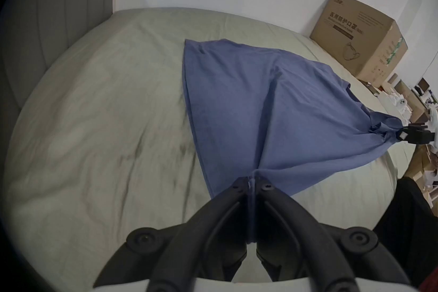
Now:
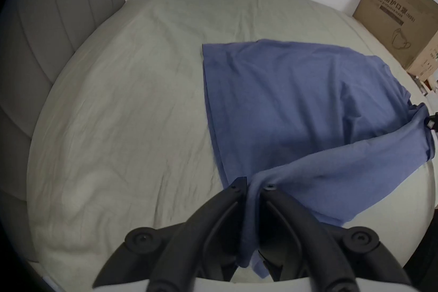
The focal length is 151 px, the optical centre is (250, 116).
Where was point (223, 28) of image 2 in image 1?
[196, 41]
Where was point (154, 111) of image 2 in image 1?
[147, 84]
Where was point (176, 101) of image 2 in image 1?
[163, 79]
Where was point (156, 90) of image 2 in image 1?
[148, 73]
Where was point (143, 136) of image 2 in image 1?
[138, 97]
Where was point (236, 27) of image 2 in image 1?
[206, 40]
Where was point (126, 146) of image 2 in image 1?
[123, 103]
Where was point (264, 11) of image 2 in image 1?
[229, 31]
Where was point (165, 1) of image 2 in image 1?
[150, 17]
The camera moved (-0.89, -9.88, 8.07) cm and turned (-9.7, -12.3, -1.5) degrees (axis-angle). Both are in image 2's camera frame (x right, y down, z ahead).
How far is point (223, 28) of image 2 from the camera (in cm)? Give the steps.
Same point in image 1: (196, 41)
Lens distortion: too large to triangulate
Estimated depth ~ 30.8 cm
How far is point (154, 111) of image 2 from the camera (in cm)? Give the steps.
Same point in image 1: (147, 84)
Lens distortion: too large to triangulate
Estimated depth ~ 17.6 cm
